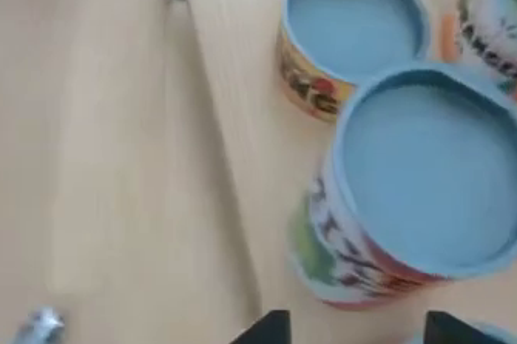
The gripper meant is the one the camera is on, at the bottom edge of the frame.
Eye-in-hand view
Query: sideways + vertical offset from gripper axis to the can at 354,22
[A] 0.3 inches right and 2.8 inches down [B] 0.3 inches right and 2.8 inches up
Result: B
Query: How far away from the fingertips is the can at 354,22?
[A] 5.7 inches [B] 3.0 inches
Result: A
